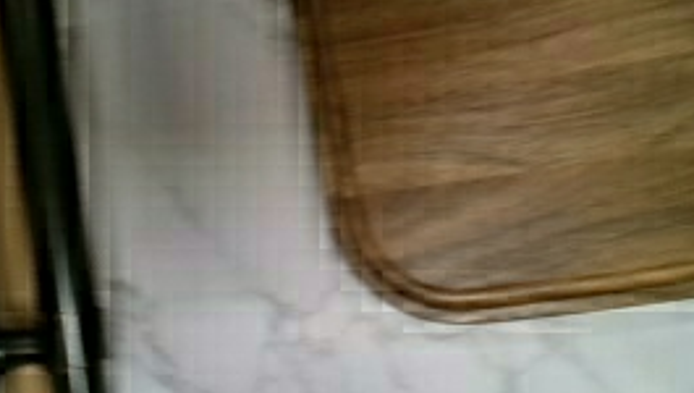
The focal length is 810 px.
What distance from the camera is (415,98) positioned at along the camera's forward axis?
1.220 feet

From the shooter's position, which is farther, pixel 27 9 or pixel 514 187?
pixel 514 187

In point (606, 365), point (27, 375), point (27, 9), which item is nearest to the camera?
point (27, 9)

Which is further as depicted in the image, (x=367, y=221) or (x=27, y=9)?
(x=367, y=221)

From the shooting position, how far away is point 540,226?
36.8 cm

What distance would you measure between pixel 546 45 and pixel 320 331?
16.8 centimetres

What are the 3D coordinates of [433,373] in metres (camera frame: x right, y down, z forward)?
(0.040, 0.081, 0.379)

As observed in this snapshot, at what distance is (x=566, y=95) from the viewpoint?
1.211 ft

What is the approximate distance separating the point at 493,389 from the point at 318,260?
0.326ft

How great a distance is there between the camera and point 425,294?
0.367m

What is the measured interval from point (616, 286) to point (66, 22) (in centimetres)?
28.9

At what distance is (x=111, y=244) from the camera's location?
1.270 feet

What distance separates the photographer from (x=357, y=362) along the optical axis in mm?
381

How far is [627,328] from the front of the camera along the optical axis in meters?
0.377

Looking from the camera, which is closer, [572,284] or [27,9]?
[27,9]

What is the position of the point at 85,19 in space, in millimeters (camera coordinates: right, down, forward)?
(-129, -87, 391)

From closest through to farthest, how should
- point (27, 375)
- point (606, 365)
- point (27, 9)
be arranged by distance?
point (27, 9)
point (27, 375)
point (606, 365)

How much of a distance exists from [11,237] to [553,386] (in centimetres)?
25.5

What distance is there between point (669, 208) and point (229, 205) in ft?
0.658

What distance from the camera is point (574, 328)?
378mm

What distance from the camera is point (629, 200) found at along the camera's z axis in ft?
1.205

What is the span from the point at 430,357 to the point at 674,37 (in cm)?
18.3

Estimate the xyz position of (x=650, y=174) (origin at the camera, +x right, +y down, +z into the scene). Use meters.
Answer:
(0.136, -0.010, 0.367)
